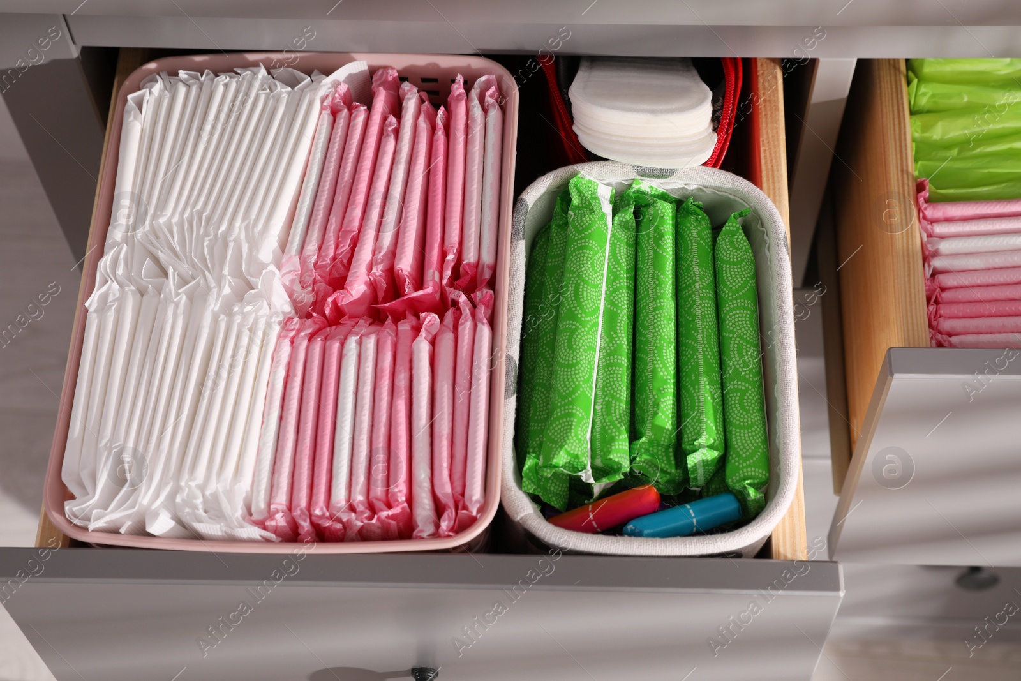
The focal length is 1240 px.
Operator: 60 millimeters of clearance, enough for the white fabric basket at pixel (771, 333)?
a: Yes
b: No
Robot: b
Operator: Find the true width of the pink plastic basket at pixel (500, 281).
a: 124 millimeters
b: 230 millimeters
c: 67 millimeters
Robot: b
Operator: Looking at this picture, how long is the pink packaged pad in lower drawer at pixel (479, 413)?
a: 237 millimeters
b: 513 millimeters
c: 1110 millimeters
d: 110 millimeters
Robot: d
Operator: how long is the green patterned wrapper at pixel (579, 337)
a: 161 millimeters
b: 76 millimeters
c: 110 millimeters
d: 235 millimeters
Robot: a
